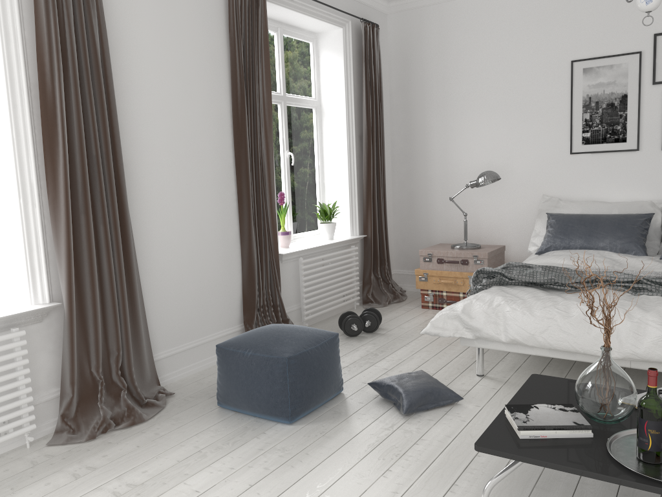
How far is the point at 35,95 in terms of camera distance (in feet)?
9.46

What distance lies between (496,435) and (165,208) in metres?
2.42

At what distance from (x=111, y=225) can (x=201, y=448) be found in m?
1.27

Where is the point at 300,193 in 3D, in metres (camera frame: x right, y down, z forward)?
(-0.28, -0.52, 5.39)

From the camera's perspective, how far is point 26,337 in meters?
2.89

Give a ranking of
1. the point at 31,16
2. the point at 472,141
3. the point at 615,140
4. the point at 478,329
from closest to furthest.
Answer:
the point at 31,16 < the point at 478,329 < the point at 615,140 < the point at 472,141

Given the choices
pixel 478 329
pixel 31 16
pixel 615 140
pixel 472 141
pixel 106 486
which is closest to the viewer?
pixel 106 486

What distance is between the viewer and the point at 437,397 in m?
3.10

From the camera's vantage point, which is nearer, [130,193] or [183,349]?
[130,193]

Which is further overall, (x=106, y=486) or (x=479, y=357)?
(x=479, y=357)

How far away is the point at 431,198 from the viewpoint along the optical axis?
5.92m

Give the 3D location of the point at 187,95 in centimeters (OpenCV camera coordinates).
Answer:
(-93, -99, 371)

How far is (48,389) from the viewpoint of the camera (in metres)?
2.99

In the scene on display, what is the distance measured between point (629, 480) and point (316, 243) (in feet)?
11.6

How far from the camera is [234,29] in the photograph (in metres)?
3.96

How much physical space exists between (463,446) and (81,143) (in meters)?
2.40

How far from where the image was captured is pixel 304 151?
541 centimetres

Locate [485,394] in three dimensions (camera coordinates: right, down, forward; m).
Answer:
(0.88, 0.83, 3.26)

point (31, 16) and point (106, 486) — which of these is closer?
point (106, 486)

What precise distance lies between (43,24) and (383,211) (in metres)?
3.59

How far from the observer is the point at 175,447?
2772 mm

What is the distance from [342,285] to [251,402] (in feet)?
8.15

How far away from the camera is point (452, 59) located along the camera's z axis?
5.61 metres
